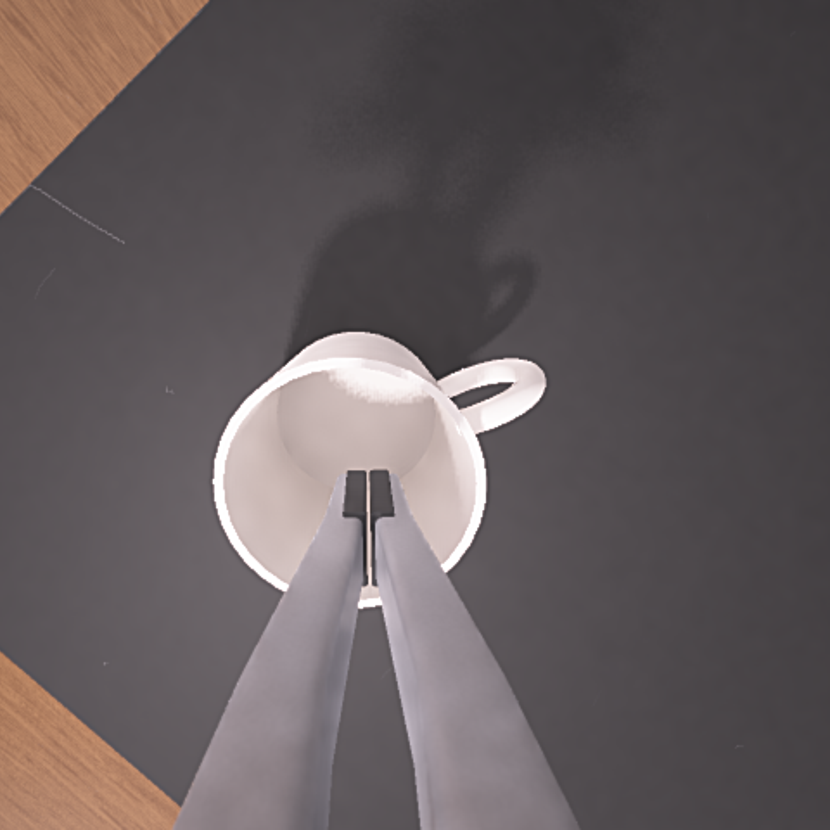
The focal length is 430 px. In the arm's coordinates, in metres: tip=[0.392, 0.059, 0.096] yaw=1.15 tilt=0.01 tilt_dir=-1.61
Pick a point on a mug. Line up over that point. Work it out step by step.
Mug: at (360, 434)
Going straight down, the gripper lands at: (368, 423)
Offset right in the picture ≈ -0.005 m
Offset up in the picture ≈ -0.007 m
Picture right, in the arm's axes = (cos(yaw), sin(yaw)) = (cos(1.15), sin(1.15)) = (0.408, 0.913)
Picture up, in the arm's axes = (-sin(yaw), cos(yaw)) = (-0.913, 0.408)
Move = offset right × picture right + offset up × picture up = -0.005 × (0.408, 0.913) + (-0.007) × (-0.913, 0.408) = (0.004, -0.007) m
New position = tip + move = (0.392, 0.059) + (0.004, -0.007) = (0.396, 0.052) m
Length of the move = √(0.004² + (-0.007)²) = 0.008 m
Lined up before moving (within 0.02 m)? 0.008 < 0.02, so yes
